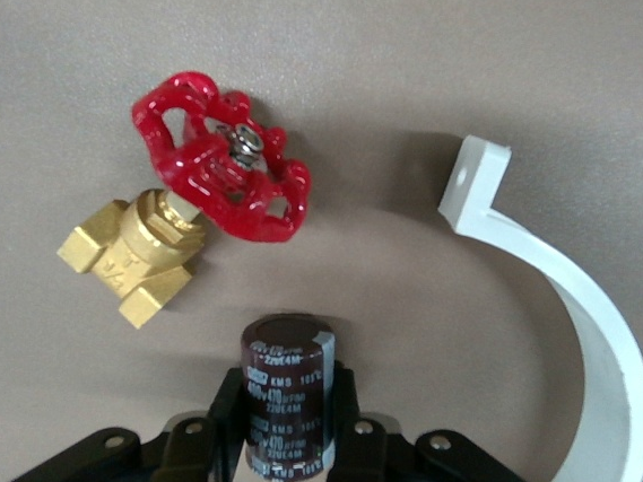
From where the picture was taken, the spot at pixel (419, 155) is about 14.0 cm away.
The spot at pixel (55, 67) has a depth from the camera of 13.6 cm.
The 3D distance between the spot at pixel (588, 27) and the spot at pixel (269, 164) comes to 10.2 cm.
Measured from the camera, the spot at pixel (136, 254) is 12.3 cm away.
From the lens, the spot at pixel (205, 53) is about 13.4 cm away.
